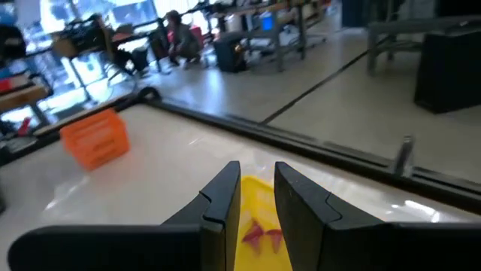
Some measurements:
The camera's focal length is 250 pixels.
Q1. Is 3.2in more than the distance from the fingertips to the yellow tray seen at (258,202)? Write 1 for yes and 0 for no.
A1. 0

